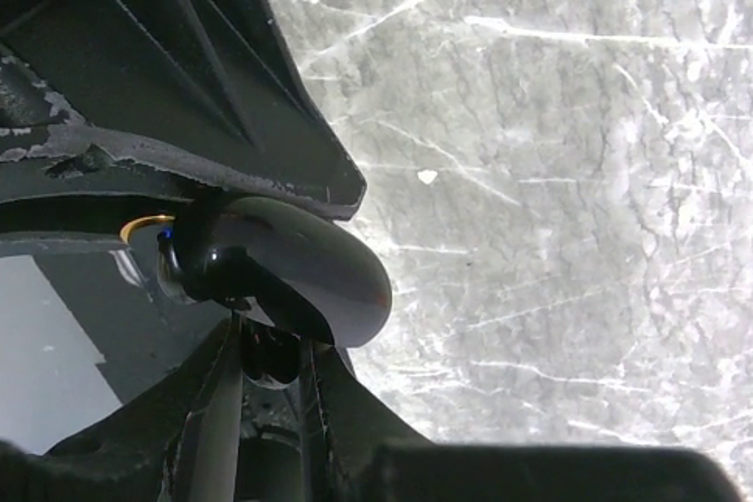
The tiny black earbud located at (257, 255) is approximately 2.3 cm in width.
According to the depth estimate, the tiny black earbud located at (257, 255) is 10.9 cm from the camera.
